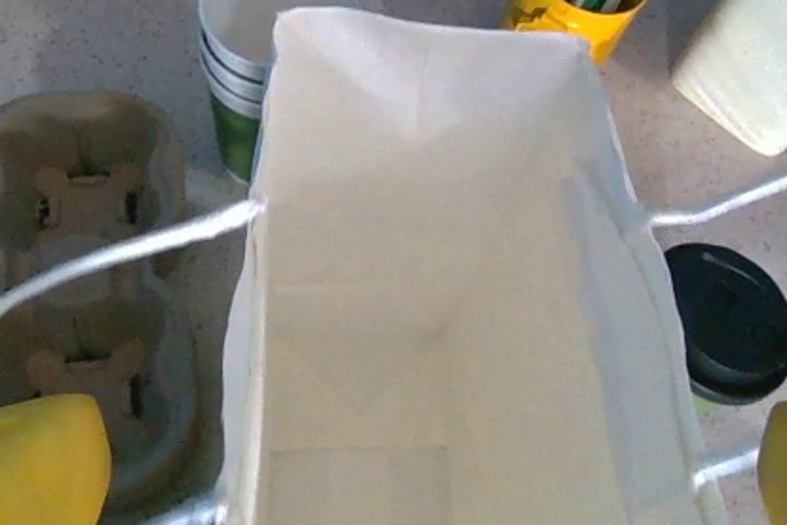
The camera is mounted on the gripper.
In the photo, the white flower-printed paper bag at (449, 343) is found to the right of the gripper.
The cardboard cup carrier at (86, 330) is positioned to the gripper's left.
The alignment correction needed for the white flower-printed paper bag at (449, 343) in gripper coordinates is 1.1 cm right and 22.9 cm down.
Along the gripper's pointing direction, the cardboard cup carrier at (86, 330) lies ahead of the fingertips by 21.8 cm.
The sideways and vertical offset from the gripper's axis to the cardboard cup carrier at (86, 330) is 17.0 cm left and 16.4 cm down.
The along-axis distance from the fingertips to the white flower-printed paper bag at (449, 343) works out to 28.9 cm.
